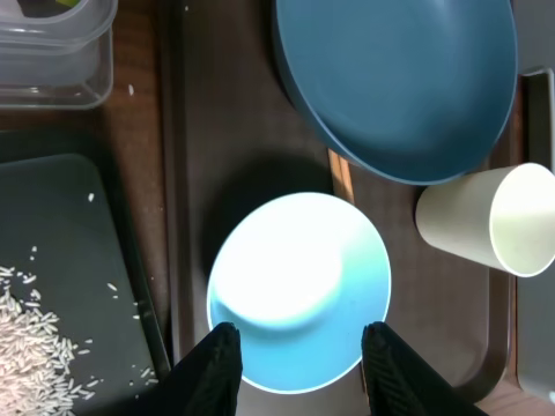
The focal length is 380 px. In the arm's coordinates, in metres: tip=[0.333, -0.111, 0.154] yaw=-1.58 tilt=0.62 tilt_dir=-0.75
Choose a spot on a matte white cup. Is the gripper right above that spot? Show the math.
Matte white cup: at (489, 214)
Spot straight below the gripper: (189, 257)
Gap right in the picture ≈ 0.167 m
Gap up in the picture ≈ 0.030 m
Picture right, in the arm's axes = (cos(yaw), sin(yaw)) = (cos(-1.58), sin(-1.58)) = (-0.009, -1.000)
Picture up, in the arm's axes = (-sin(yaw), cos(yaw)) = (1.000, -0.009)
Move = gap right × picture right + gap up × picture up = 0.167 × (-0.009, -1.000) + 0.030 × (1.000, -0.009) = (0.028, -0.167) m
Target = tip + move = (0.333, -0.111) + (0.028, -0.167) = (0.361, -0.278) m
Distance to move = √(0.028² + (-0.167)²) = 0.169 m
Lined up (within 0.02 m)? 0.169 ≥ 0.02, so no
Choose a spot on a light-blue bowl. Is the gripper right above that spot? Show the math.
Light-blue bowl: at (300, 283)
Spot straight below the gripper: (189, 257)
Gap right in the picture ≈ 0.075 m
Gap up in the picture ≈ -0.021 m
Picture right, in the arm's axes = (cos(yaw), sin(yaw)) = (cos(-1.58), sin(-1.58)) = (-0.009, -1.000)
Picture up, in the arm's axes = (-sin(yaw), cos(yaw)) = (1.000, -0.009)
Move = gap right × picture right + gap up × picture up = 0.075 × (-0.009, -1.000) + (-0.021) × (1.000, -0.009) = (-0.022, -0.075) m
Target = tip + move = (0.333, -0.111) + (-0.022, -0.075) = (0.311, -0.186) m
Distance to move = √((-0.022)² + (-0.075)²) = 0.078 m
Lined up (within 0.02 m)? 0.078 ≥ 0.02, so no
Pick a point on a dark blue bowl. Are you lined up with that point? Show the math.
Dark blue bowl: at (397, 67)
Spot straight below the gripper: (189, 257)
Gap right in the picture ≈ 0.158 m
Gap up in the picture ≈ 0.144 m
Picture right, in the arm's axes = (cos(yaw), sin(yaw)) = (cos(-1.58), sin(-1.58)) = (-0.009, -1.000)
Picture up, in the arm's axes = (-sin(yaw), cos(yaw)) = (1.000, -0.009)
Move = gap right × picture right + gap up × picture up = 0.158 × (-0.009, -1.000) + 0.144 × (1.000, -0.009) = (0.143, -0.159) m
Target = tip + move = (0.333, -0.111) + (0.143, -0.159) = (0.476, -0.270) m
Distance to move = √(0.143² + (-0.159)²) = 0.214 m
Lined up (within 0.02 m)? 0.214 ≥ 0.02, so no
